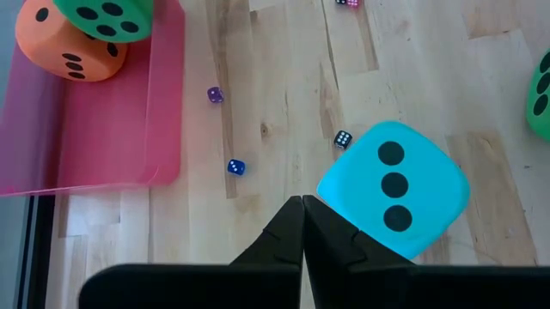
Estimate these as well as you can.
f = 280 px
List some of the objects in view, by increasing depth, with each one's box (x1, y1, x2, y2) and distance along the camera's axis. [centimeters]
1. small blue die: [317, 122, 469, 258], 18.1 cm
2. small black die: [334, 130, 352, 149], 26.2 cm
3. small blue die: [228, 159, 246, 176], 28.2 cm
4. green foam die: [54, 0, 154, 43], 28.2 cm
5. orange foam die: [15, 0, 127, 82], 29.1 cm
6. small purple die: [208, 87, 224, 103], 30.7 cm
7. pink plastic bin: [0, 0, 185, 196], 35.7 cm

